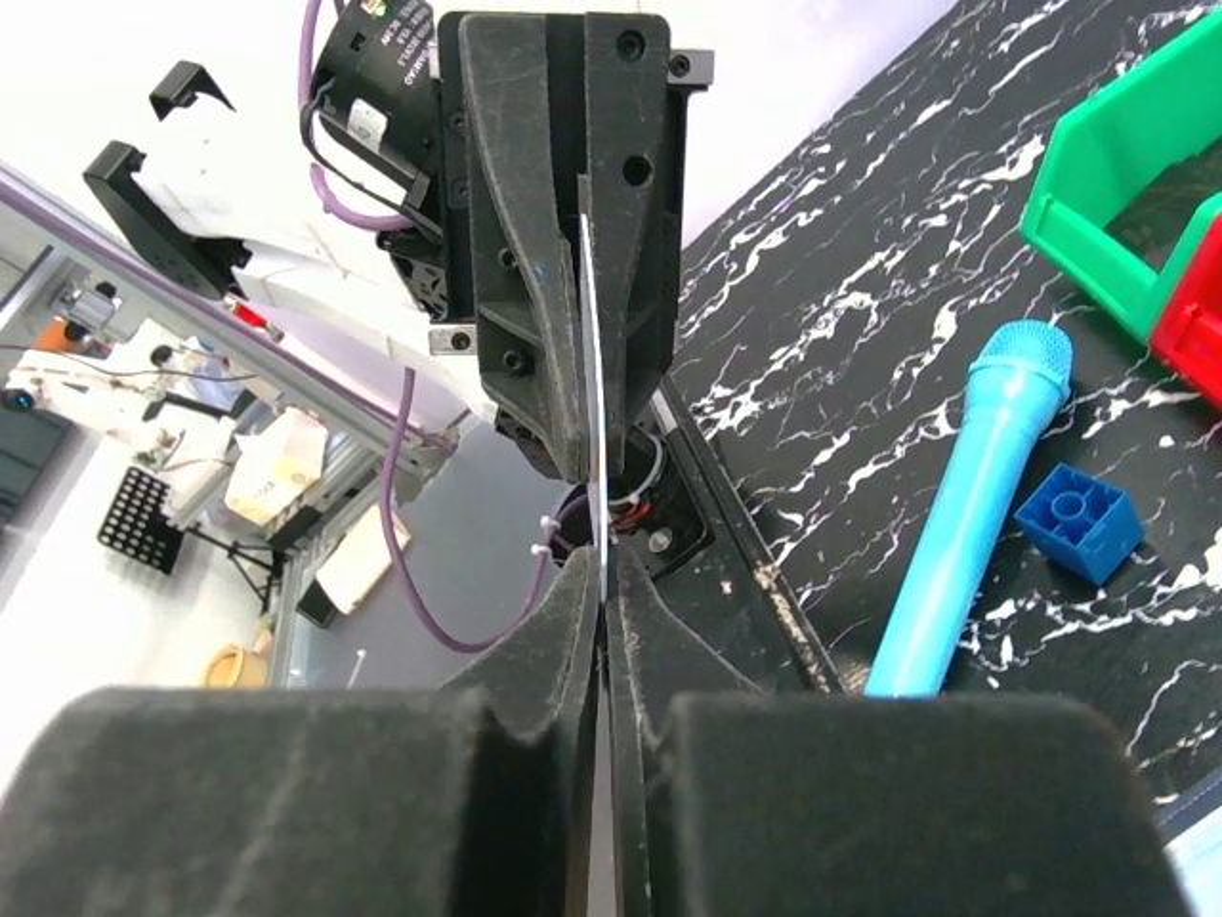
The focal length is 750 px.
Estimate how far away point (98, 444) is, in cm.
266.5
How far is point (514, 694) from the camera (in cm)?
7.7
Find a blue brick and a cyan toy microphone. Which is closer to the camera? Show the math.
Blue brick: pixel (1079, 516), depth ≈ 32.1 cm
Cyan toy microphone: pixel (1020, 373), depth ≈ 37.4 cm
Depths: 32.1 < 37.4
Closer to the camera: blue brick
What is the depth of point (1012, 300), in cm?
45.6
